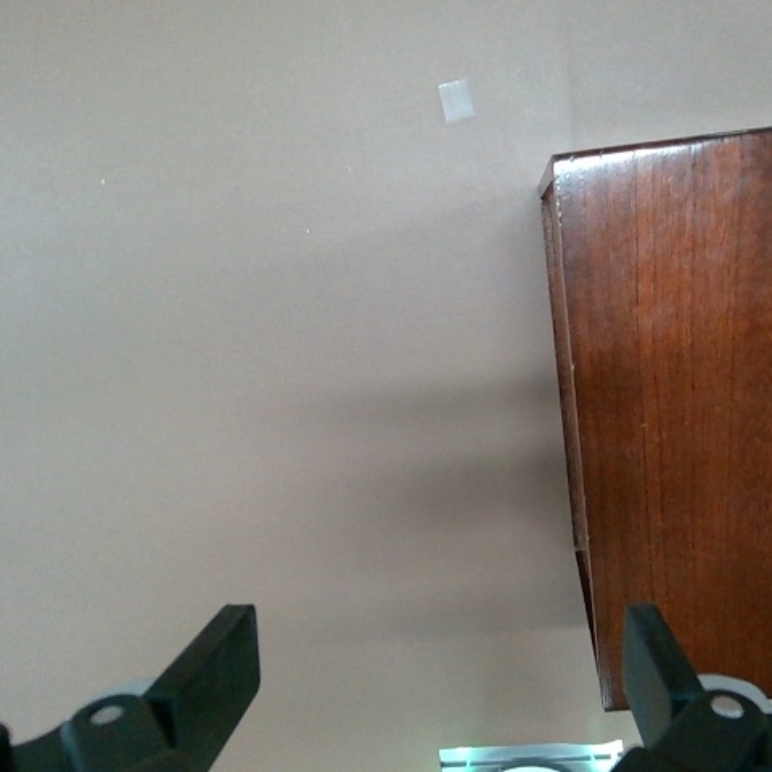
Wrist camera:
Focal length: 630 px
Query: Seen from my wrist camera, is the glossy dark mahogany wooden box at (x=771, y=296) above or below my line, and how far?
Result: The glossy dark mahogany wooden box is 99 millimeters up.
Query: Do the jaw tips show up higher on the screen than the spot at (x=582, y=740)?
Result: Yes.
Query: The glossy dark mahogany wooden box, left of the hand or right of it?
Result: My answer: right.
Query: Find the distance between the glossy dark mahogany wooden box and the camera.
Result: Roughly 334 millimeters from the viewpoint.
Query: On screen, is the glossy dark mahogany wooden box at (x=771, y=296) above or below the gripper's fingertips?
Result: In the 2D image, the glossy dark mahogany wooden box at (x=771, y=296) is above the gripper's fingertips.
